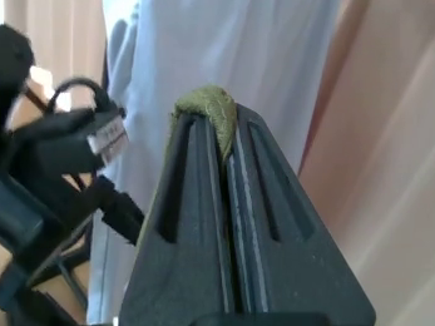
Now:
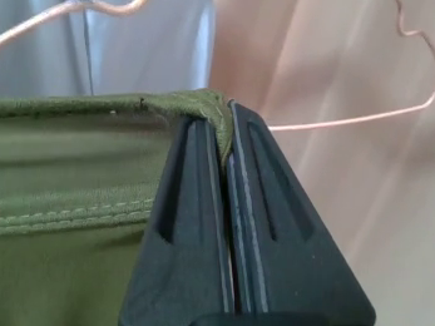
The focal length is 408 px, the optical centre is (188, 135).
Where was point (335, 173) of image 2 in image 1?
out of view
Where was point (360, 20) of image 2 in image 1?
out of view
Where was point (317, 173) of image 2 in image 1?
out of view
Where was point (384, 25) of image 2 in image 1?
out of view
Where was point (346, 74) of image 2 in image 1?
out of view
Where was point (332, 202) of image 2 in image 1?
out of view
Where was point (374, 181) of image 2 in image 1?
out of view
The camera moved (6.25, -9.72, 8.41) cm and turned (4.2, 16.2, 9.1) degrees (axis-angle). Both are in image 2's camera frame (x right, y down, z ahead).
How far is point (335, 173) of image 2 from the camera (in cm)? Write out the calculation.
Match in image 1: out of view, so can't triangulate
Depth by eye ≈ 47.8 cm
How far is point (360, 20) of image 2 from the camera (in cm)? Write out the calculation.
Match in image 1: out of view, so can't triangulate
Depth by eye ≈ 40.5 cm
